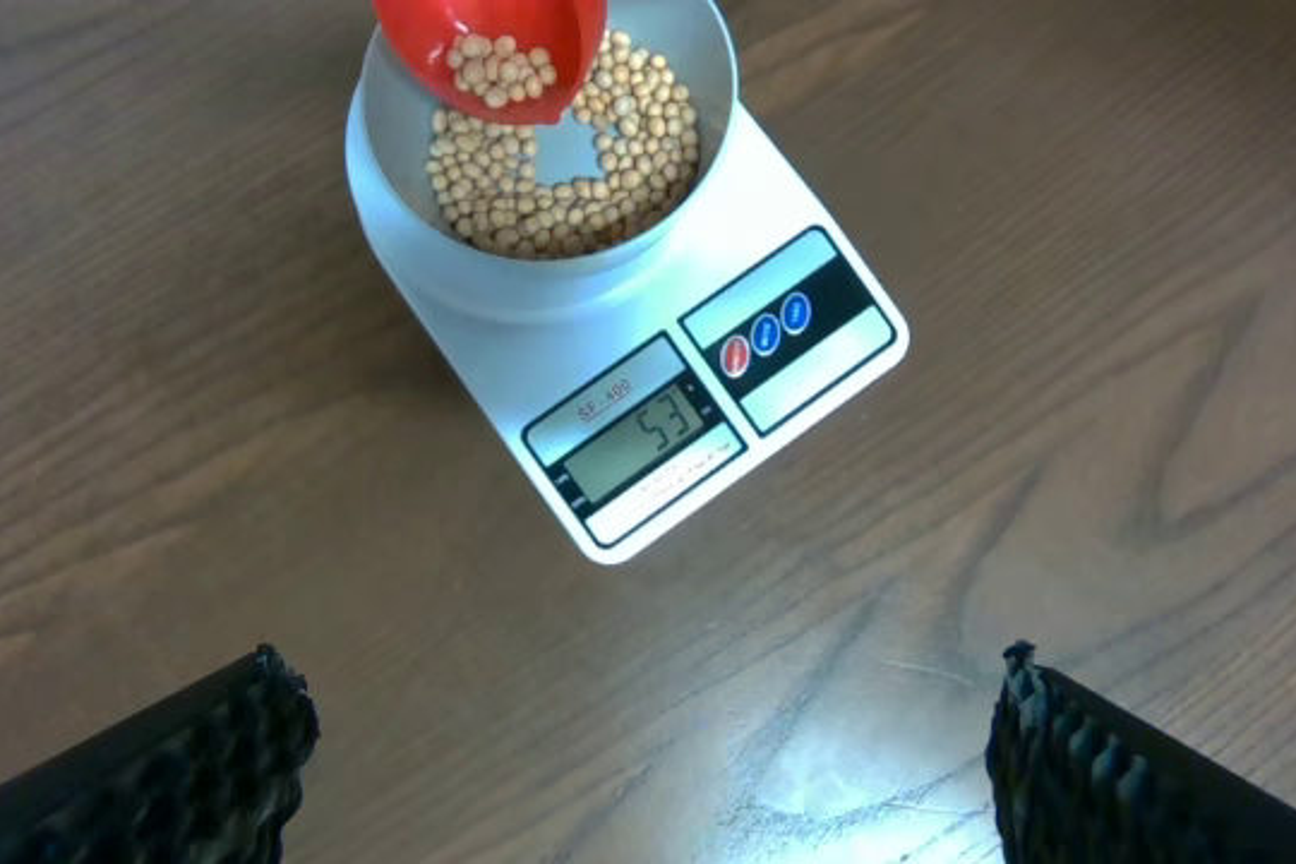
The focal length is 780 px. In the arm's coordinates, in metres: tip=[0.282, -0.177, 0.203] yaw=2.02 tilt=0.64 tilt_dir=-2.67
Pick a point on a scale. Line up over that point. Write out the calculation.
Scale: pixel (654, 363)
Spot straight below the gripper: (661, 617)
Offset right in the image: about -0.004 m
Offset up in the image: about 0.094 m
Image right, in the arm's axes = (cos(yaw), sin(yaw)) = (cos(2.02), sin(2.02)) = (-0.434, 0.901)
Image up, in the arm's axes = (-sin(yaw), cos(yaw)) = (-0.901, -0.434)
Move = offset right * image right + offset up * image up = -0.004 * (-0.434, 0.901) + 0.094 * (-0.901, -0.434) = (-0.083, -0.044) m
New position = tip + move = (0.282, -0.177) + (-0.083, -0.044) = (0.199, -0.221) m
Length of the move = sqrt((-0.083)^2 + (-0.044)^2) = 0.094 m
Lined up already (within 0.02 m)? 0.094 >= 0.02, so no
